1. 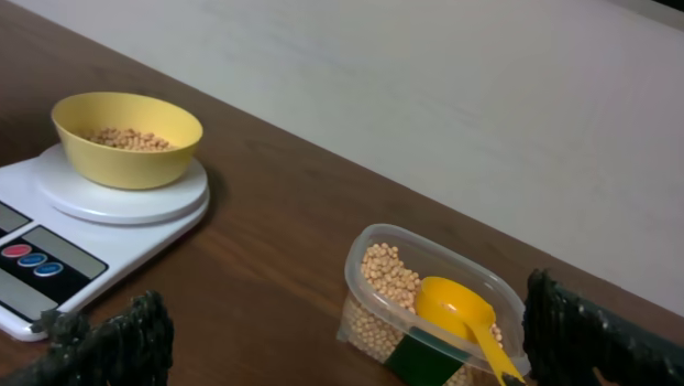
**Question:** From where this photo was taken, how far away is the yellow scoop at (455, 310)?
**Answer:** 283 mm

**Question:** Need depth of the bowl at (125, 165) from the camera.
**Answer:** 285 mm

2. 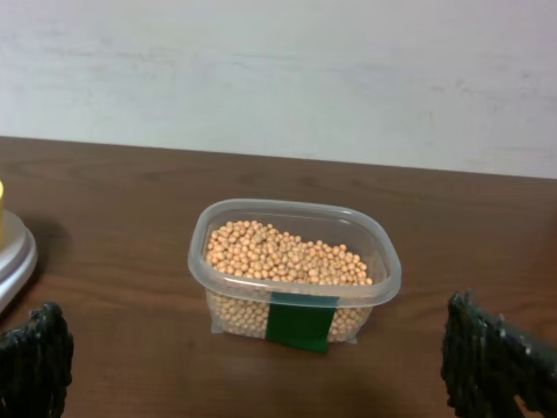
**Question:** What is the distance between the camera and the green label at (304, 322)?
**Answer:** 275 mm

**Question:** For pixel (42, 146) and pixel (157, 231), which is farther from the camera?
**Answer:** pixel (42, 146)

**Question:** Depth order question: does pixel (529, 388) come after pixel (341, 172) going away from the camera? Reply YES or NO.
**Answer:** NO

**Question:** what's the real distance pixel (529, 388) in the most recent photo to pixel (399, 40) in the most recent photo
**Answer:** 542 mm

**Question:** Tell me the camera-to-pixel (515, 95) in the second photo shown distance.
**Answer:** 569 mm

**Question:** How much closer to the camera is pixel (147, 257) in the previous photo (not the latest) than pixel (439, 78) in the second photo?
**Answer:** 262 mm

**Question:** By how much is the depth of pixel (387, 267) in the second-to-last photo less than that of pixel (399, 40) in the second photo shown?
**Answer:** 209 mm

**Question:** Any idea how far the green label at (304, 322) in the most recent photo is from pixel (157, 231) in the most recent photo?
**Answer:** 210 mm

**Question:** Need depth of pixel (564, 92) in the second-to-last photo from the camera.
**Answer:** 507 mm

